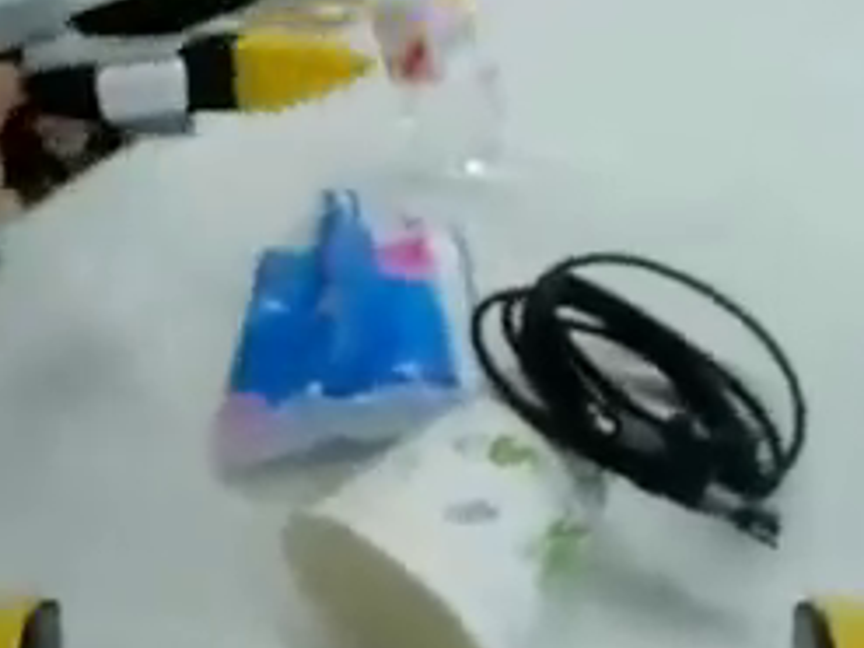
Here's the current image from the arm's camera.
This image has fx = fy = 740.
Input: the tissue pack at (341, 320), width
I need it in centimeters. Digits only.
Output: 10.3
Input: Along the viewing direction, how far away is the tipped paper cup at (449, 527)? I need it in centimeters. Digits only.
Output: 16.4
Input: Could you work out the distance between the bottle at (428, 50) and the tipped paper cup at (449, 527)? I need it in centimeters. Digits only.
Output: 26.4
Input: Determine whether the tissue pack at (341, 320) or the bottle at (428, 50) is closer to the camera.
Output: tissue pack
